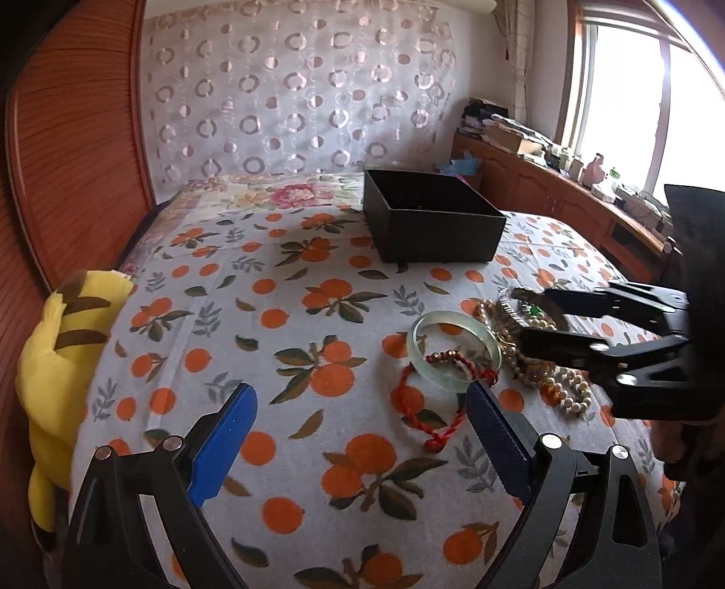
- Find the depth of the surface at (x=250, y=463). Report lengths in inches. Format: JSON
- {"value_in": 4.9}
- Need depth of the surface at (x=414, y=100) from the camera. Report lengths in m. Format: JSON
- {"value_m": 1.650}
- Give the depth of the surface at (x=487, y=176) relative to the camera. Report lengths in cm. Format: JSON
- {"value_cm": 169.4}
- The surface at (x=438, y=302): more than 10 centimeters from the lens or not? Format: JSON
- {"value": true}
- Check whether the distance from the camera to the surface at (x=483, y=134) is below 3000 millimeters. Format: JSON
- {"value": true}
